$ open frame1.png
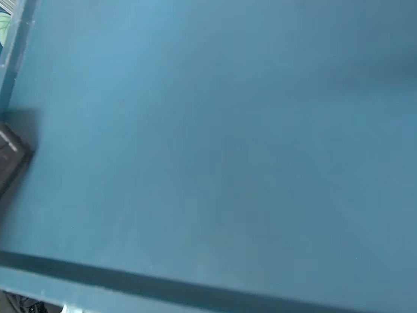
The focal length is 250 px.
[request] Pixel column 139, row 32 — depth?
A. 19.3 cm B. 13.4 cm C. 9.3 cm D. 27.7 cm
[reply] C. 9.3 cm
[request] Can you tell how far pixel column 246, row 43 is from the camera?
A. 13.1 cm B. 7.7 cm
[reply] B. 7.7 cm
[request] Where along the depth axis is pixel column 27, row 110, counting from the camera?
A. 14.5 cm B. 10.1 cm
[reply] B. 10.1 cm
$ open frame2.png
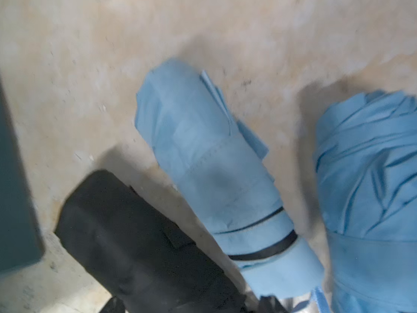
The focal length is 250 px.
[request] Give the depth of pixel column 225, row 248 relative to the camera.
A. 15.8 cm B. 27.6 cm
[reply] A. 15.8 cm
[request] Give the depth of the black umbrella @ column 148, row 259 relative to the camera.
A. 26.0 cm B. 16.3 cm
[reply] B. 16.3 cm
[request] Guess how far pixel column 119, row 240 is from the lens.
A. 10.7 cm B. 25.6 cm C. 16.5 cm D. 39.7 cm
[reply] C. 16.5 cm
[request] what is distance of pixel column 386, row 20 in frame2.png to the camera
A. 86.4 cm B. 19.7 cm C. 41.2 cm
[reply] B. 19.7 cm
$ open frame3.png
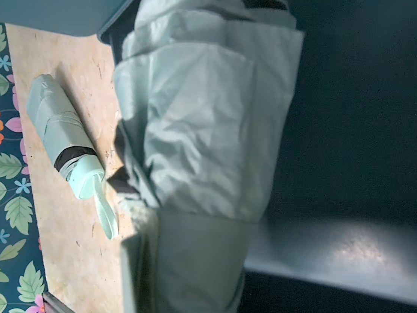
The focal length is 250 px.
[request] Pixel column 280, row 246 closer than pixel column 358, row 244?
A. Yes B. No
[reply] B. No
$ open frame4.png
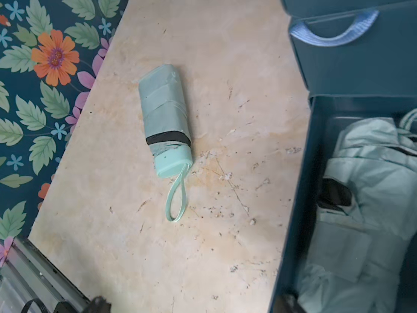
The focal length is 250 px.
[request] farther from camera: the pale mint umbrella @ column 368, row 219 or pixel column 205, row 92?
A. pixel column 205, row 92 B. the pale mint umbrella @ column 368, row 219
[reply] A. pixel column 205, row 92
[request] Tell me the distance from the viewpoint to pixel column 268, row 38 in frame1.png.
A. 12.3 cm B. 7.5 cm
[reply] B. 7.5 cm
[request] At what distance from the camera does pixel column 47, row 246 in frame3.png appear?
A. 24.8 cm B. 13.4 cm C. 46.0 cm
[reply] C. 46.0 cm
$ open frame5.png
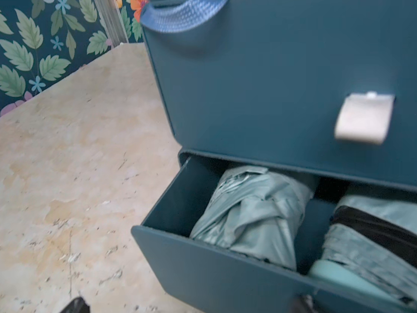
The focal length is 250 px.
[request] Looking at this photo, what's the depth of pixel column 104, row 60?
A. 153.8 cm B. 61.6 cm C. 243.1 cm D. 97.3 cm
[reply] B. 61.6 cm
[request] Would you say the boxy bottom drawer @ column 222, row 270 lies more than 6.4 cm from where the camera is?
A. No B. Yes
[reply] B. Yes
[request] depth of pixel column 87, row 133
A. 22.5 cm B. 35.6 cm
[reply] B. 35.6 cm
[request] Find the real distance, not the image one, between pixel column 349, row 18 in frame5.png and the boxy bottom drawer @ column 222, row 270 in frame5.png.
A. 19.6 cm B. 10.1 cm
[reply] B. 10.1 cm
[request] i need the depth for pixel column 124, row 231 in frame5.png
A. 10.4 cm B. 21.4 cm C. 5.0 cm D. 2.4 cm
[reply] B. 21.4 cm
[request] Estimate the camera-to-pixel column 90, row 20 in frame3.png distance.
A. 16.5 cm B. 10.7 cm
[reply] B. 10.7 cm
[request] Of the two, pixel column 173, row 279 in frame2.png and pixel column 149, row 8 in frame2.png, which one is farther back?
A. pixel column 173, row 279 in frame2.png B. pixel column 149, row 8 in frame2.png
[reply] B. pixel column 149, row 8 in frame2.png
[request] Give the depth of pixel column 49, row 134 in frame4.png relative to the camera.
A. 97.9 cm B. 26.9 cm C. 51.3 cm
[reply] C. 51.3 cm
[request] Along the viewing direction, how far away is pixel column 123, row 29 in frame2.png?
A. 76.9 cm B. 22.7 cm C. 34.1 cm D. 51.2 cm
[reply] B. 22.7 cm
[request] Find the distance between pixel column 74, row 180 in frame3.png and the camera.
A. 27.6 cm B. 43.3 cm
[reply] A. 27.6 cm
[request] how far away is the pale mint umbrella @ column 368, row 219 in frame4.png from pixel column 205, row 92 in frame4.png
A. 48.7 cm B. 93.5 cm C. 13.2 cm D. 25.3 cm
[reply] D. 25.3 cm
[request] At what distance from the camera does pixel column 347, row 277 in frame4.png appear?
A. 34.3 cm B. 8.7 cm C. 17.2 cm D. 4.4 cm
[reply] C. 17.2 cm
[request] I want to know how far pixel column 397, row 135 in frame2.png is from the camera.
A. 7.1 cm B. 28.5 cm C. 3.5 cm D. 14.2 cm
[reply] D. 14.2 cm
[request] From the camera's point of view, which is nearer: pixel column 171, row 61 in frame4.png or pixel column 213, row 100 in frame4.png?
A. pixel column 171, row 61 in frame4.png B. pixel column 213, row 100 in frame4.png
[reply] B. pixel column 213, row 100 in frame4.png
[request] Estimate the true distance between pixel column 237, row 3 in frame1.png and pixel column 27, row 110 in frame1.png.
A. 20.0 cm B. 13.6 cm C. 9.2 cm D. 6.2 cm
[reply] C. 9.2 cm
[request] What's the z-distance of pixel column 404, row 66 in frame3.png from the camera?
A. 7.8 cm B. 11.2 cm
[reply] B. 11.2 cm
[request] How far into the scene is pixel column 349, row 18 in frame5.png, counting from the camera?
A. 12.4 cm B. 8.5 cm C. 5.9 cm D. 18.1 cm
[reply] B. 8.5 cm
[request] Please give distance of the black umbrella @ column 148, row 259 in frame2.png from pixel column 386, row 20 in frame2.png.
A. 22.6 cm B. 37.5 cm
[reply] A. 22.6 cm
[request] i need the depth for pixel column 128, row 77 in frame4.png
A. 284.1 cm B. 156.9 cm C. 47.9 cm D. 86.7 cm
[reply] C. 47.9 cm
